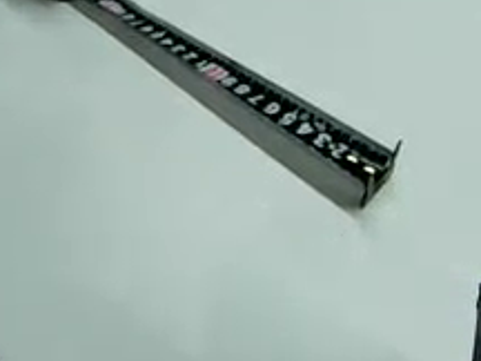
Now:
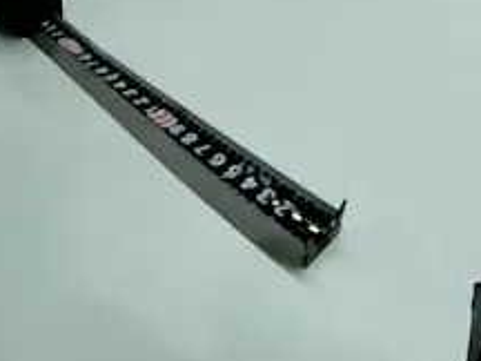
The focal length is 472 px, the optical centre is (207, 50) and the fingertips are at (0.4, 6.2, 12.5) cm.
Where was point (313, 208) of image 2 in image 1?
[368, 150]
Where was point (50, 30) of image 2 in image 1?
out of view
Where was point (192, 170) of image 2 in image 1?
[247, 119]
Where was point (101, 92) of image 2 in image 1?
[147, 49]
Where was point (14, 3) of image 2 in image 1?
out of view
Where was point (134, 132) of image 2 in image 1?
[184, 86]
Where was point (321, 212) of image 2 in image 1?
[376, 154]
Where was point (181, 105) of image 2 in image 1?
[230, 59]
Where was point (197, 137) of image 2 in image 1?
[249, 87]
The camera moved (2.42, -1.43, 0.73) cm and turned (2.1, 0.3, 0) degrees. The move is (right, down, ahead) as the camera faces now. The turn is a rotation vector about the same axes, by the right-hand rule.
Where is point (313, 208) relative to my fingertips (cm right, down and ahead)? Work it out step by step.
Match in image 1: (368, 150)
Lens distortion: significant, but it mostly cancels in the depth
Corrected for the turn = (368, 150) rotated by (-2.1, -0.3, 0) degrees = (367, 168)
Shift in x = 367 - 313 = 54 px
Pixels from centre = 367 - 207 = 160 px
Depth = (focal length × move right - pixels from centre × move ahead) / shift = (472 × 2.42 - 160 × 0.73) / 54 = (1142.24 - 116.8) / 54 = 1025.44 / 54 = 19.0 cm
Right of the camera ≈ 4.5 cm
Down from the camera ≈ 6.7 cm
Offset = (right, down, depth) - fingertips = (4.5, 6.7, 19.0) - (0.4, 6.2, 12.5) = (4.1, 0.5, 6.5) cm
If I closed now, would that point be between the fingertips? no
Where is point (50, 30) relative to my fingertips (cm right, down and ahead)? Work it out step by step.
Match in image 1: out of view, so can't triangulate
Estimated depth ≈ 31.3 cm
Right of the camera ≈ -10.8 cm
Down from the camera ≈ -1.4 cm
Offset = (right, down, depth) - fingertips = (-10.8, -1.4, 31.3) - (0.4, 6.2, 12.5) = (-11.2, -7.6, 18.8) cm
If I closed now, would that point be between the fingertips? no
